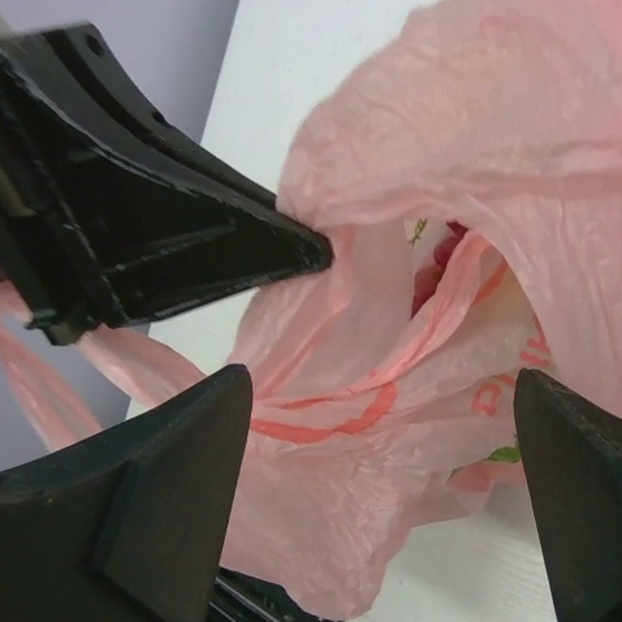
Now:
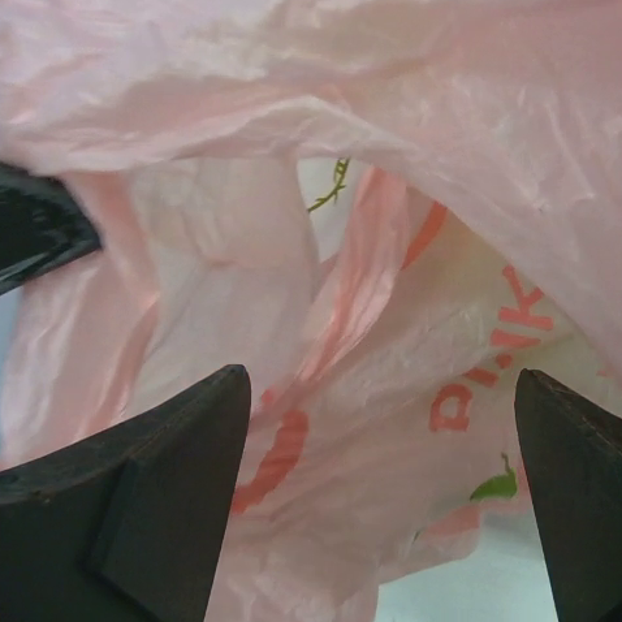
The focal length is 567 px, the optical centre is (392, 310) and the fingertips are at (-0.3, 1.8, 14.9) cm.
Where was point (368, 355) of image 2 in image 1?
[441, 355]
